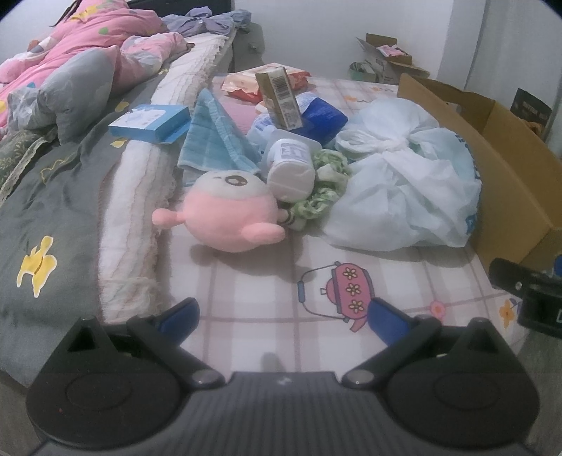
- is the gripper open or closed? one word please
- open
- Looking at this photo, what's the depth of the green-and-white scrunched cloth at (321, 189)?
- The image puts the green-and-white scrunched cloth at (321, 189) at a depth of 262 mm.
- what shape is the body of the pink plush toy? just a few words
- round, like a ball
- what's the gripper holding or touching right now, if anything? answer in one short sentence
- it isn't holding or touching anything.
